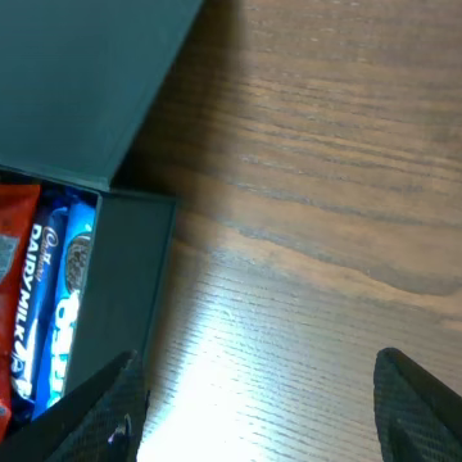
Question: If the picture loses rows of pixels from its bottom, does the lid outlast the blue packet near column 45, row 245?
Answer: Yes.

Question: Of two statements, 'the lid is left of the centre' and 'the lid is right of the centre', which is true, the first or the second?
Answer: The first.

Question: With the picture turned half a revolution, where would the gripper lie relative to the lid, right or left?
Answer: Left.

